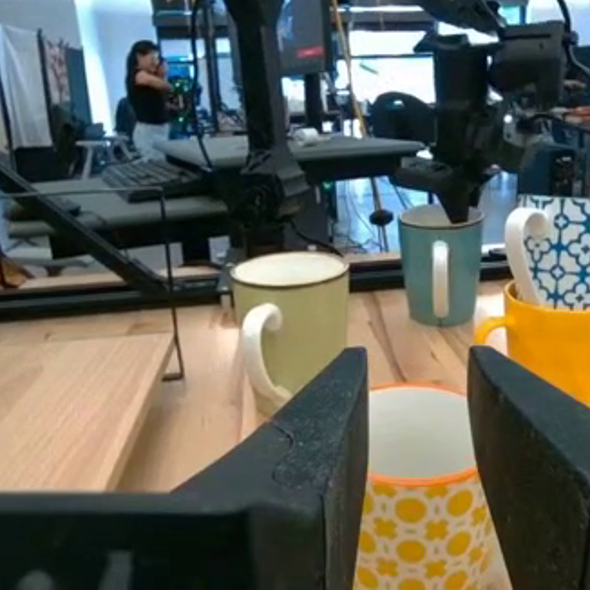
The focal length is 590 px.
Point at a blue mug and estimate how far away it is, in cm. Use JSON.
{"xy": [438, 243], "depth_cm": 59.8}
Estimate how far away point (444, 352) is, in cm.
57.8
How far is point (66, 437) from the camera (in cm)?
37.8
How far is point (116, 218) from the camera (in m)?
0.968
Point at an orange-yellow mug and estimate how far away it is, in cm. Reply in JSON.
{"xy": [560, 339], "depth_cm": 44.2}
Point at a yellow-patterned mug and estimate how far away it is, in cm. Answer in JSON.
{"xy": [428, 527], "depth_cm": 23.8}
